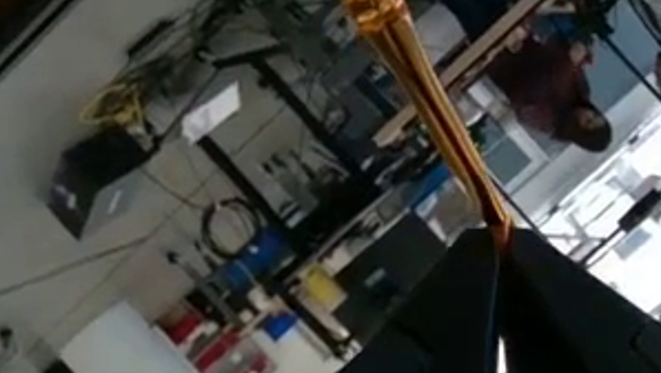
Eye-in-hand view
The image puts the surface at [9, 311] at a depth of 3.70 m.
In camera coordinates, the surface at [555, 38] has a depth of 3.03 m.
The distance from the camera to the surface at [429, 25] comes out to 3.00 m.
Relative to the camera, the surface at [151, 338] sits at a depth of 4.59 m.
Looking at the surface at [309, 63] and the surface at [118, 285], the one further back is the surface at [118, 285].
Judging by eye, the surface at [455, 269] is 0.09 m from the camera.
